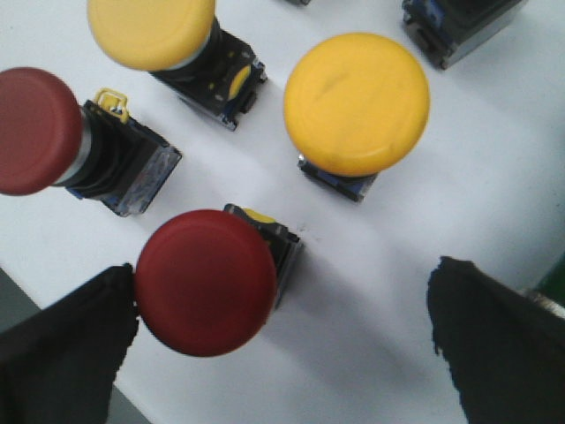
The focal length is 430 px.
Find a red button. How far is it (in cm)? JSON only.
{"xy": [207, 274], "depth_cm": 11.3}
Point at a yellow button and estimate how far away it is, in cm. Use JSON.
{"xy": [357, 93], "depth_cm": 11.1}
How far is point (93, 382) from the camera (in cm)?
8.3
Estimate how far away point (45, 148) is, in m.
0.123
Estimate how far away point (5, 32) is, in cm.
21.8
